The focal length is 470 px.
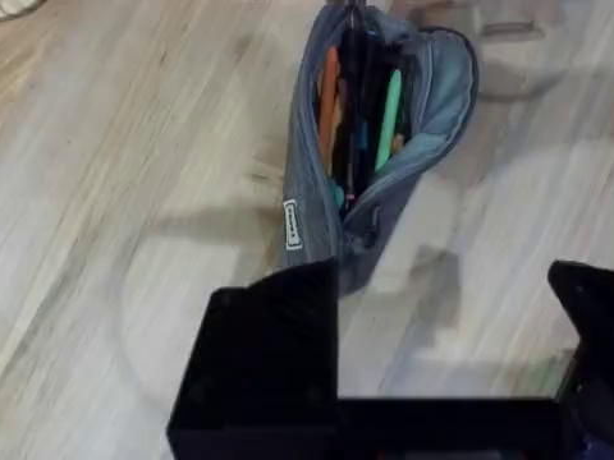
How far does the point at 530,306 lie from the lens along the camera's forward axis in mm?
402

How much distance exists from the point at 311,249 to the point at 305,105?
0.101 meters

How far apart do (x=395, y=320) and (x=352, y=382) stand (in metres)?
0.064

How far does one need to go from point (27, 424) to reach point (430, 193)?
1.225ft

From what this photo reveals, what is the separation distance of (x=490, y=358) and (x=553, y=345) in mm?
60

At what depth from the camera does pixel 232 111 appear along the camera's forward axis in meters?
0.395

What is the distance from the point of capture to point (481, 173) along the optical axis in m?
0.404

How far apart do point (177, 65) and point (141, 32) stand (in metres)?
0.039

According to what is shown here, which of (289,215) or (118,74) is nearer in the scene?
(289,215)

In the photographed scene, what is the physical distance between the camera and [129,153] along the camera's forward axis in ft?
1.276

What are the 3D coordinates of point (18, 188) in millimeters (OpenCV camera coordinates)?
(-225, -32, 383)

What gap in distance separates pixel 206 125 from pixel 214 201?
63mm

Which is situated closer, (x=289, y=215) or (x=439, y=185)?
(x=289, y=215)

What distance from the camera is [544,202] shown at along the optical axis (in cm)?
40.6

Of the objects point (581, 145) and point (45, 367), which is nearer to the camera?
point (45, 367)

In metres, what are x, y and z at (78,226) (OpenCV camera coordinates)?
(-0.180, -0.002, 0.384)

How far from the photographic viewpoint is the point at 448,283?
1.309 feet

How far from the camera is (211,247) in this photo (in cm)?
38.9

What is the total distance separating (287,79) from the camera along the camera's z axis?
0.398 metres

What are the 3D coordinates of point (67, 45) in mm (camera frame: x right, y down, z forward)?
(-191, -148, 389)

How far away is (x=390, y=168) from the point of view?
0.331 m
